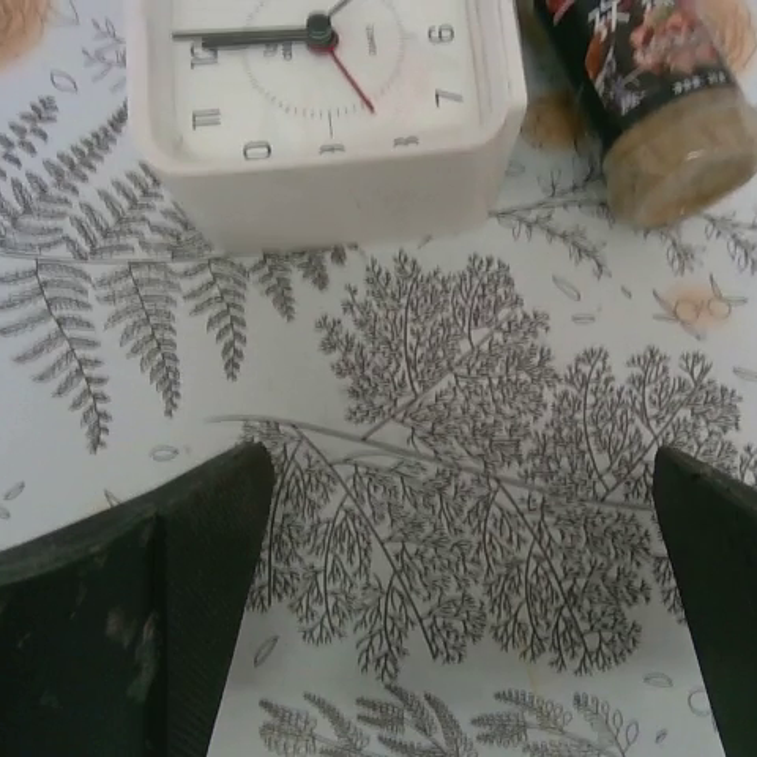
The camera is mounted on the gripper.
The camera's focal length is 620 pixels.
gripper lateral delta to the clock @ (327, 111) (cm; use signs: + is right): -3.2
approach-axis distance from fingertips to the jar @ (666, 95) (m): 0.059
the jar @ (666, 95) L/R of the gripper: right
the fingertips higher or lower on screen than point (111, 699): higher
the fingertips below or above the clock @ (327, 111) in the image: below
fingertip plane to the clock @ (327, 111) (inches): 2.3
